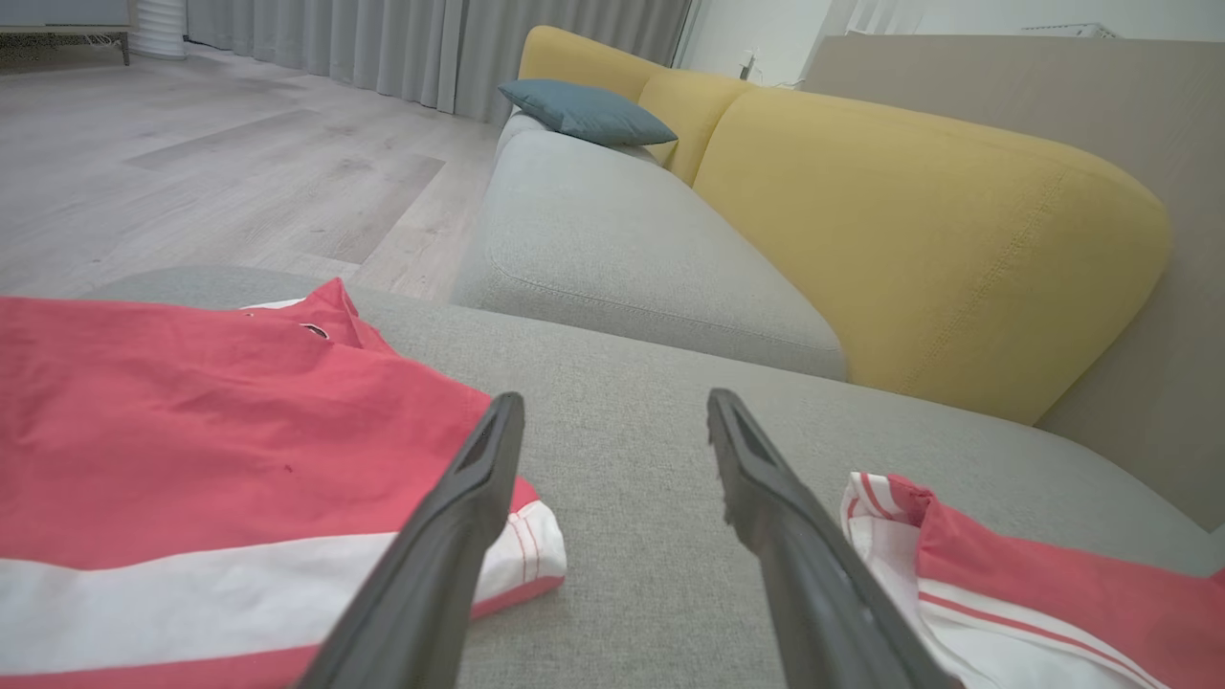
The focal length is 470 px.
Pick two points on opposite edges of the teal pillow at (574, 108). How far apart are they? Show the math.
Physical size: about 65.1 cm
Endpoints: (500, 86), (676, 139)
Size in the image = sqrt((676 - 500)^2 + (139 - 86)^2) = 184 px
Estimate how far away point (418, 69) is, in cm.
306.3
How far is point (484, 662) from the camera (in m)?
0.16
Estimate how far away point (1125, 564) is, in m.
0.28
